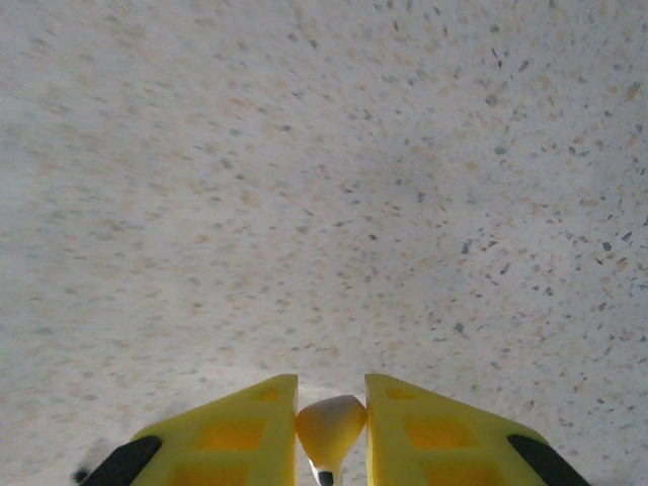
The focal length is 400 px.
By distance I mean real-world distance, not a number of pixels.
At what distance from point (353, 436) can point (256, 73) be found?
0.128 m

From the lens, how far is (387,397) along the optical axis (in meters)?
0.077

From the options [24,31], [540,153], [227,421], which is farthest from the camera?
[24,31]

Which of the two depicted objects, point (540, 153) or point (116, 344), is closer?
point (540, 153)

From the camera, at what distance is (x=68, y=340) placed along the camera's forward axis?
0.615 feet

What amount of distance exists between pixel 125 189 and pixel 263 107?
0.229 feet

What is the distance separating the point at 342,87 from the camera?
14.4 centimetres

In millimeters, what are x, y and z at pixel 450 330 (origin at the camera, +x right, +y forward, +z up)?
(49, 154, -33)

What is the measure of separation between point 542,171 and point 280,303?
0.110 meters

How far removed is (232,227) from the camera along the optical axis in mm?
162

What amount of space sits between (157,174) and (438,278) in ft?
0.397

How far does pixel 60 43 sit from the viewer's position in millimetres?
160

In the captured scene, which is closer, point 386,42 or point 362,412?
point 362,412

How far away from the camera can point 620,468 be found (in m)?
0.153

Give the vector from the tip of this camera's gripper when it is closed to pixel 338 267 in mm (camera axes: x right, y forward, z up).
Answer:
(4, 64, 26)

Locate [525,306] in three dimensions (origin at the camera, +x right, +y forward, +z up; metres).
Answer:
(0.075, 0.147, -0.022)

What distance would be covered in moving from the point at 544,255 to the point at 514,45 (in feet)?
0.242

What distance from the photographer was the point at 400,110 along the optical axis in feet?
0.467

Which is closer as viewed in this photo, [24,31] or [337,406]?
[337,406]

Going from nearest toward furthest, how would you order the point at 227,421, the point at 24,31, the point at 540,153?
the point at 227,421, the point at 540,153, the point at 24,31

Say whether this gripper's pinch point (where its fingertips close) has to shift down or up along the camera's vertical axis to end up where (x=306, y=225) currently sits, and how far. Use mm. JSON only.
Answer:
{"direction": "up", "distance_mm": 43}

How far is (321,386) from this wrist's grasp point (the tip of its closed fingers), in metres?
0.079

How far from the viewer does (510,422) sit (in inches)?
2.62

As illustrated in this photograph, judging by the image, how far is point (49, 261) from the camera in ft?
0.593

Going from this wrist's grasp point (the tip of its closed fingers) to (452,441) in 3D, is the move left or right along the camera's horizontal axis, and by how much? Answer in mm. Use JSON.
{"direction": "right", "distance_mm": 21}

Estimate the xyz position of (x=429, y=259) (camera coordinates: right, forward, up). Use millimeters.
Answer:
(40, 150, -5)

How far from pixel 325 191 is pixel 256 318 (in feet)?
0.200
